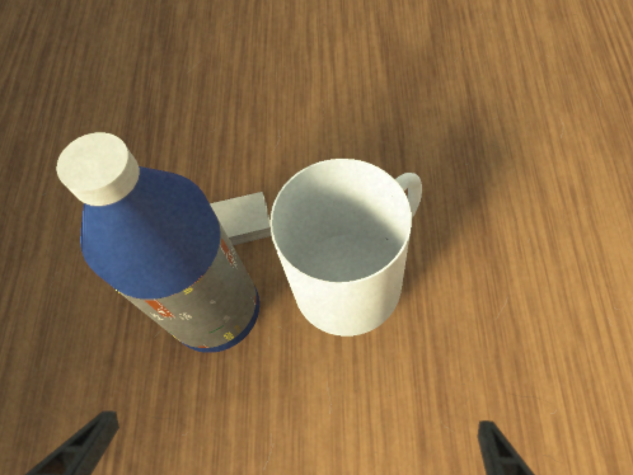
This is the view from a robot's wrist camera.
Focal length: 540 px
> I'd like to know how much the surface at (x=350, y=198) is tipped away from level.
90°
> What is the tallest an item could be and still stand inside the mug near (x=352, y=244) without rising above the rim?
11 centimetres
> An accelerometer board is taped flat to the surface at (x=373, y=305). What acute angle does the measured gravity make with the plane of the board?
0°
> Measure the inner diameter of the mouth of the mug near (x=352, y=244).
8 centimetres
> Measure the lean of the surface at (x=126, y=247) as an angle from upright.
27°
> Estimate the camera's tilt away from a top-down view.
26°
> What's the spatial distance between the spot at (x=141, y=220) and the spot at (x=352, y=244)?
21 centimetres
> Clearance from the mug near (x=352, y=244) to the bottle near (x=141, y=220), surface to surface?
3 centimetres
